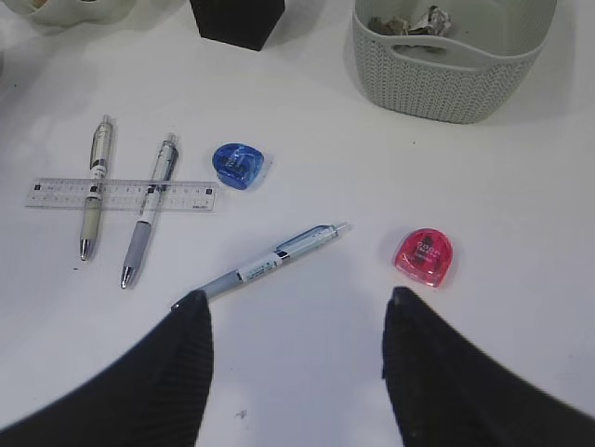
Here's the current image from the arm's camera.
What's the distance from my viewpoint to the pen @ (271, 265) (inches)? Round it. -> 14 inches.
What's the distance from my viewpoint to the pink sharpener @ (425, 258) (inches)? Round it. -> 13 inches.
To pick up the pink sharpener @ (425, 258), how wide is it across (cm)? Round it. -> 4 centimetres.
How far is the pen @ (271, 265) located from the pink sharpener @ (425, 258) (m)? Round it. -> 0.12 metres.
